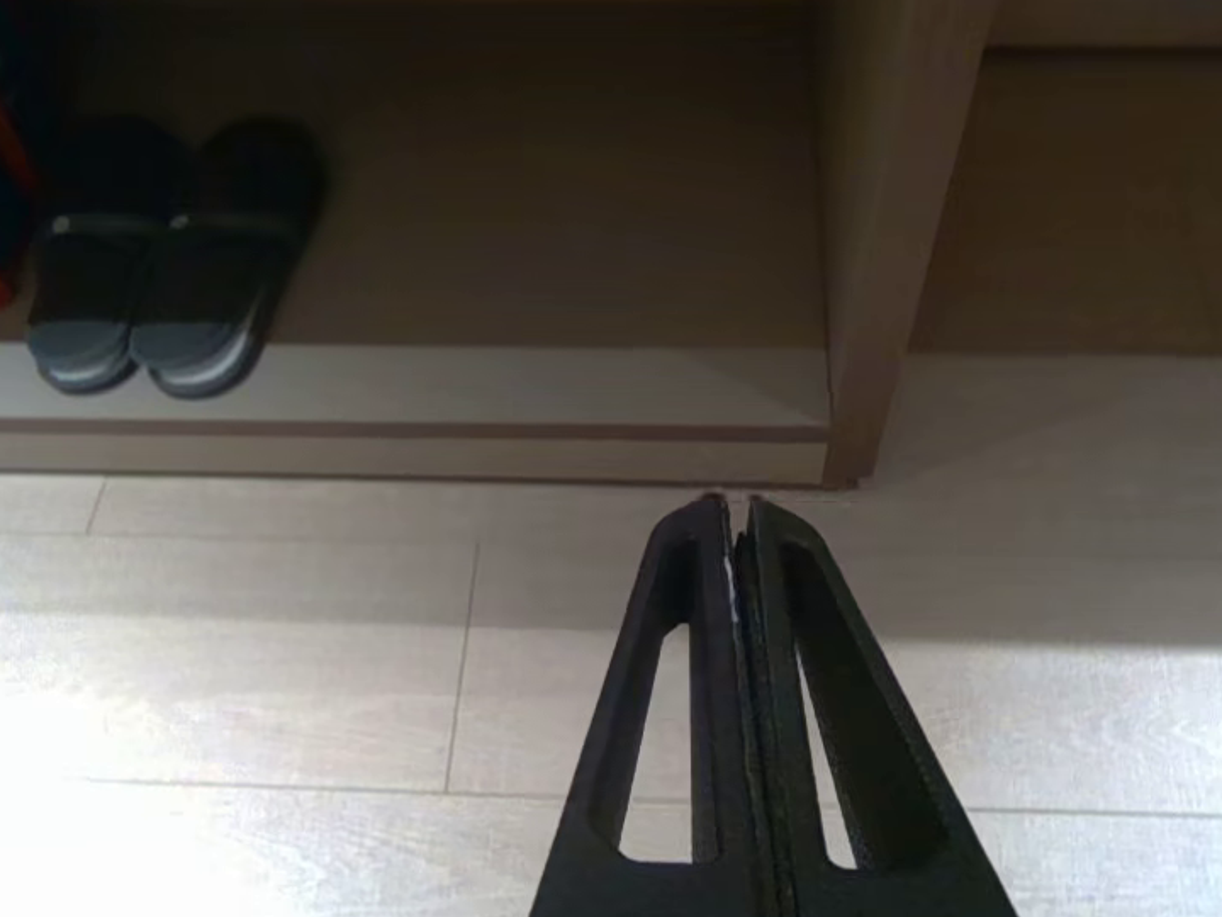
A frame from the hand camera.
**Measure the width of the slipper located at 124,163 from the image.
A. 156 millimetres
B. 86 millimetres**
B

